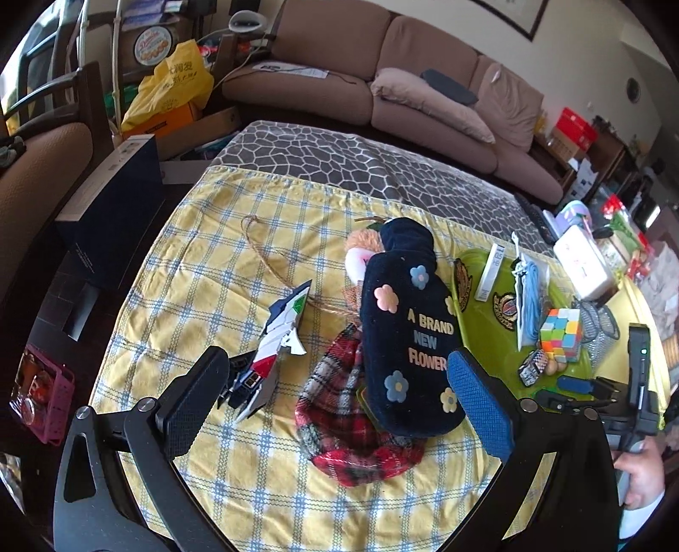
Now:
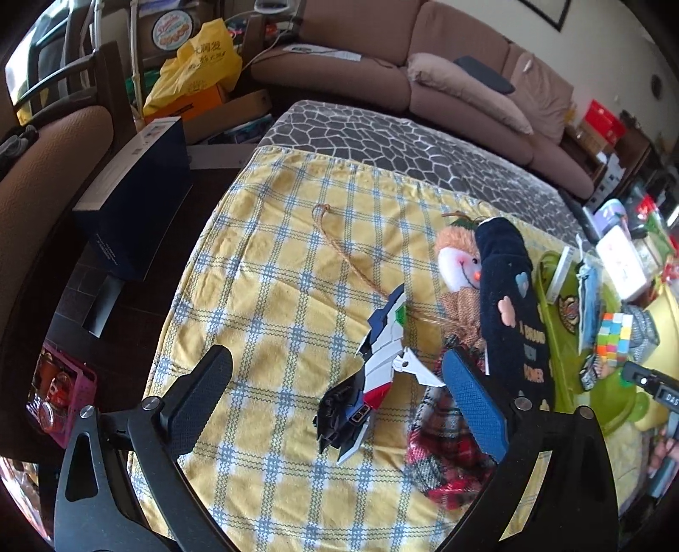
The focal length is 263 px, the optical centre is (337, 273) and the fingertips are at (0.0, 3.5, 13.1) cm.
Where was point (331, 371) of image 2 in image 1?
[240, 349]
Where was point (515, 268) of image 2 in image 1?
[410, 262]
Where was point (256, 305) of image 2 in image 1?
[187, 295]
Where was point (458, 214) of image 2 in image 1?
[375, 218]
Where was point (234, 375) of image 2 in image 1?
[166, 347]
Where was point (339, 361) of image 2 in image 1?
[248, 341]
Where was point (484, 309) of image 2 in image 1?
[363, 296]
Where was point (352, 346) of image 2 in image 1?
[260, 330]
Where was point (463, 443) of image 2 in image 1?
[357, 422]
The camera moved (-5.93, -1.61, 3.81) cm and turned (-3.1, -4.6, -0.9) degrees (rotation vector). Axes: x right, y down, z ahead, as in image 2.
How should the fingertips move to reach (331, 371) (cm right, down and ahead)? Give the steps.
Match in image 1: (240, 349)
Lens distortion: too large to triangulate
Depth ≈ 16.8 cm
Right of the camera ≈ -0.4 cm
Down from the camera ≈ 6.6 cm
From the fingertips = (right, down, depth) - fingertips = (-0.4, 6.6, 16.8) - (0.0, 3.5, 13.1) = (-0.4, 3.1, 3.7) cm
Between the fingers? no
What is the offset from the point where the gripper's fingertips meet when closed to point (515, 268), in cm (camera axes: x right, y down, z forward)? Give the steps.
Match in image 1: (410, 262)
Lens distortion: too large to triangulate
Depth ≈ 16.7 cm
Right of the camera ≈ 13.6 cm
Down from the camera ≈ -0.4 cm
From the fingertips = (right, down, depth) - fingertips = (13.6, -0.4, 16.7) - (0.0, 3.5, 13.1) = (13.6, -3.9, 3.6) cm
Between the fingers? no
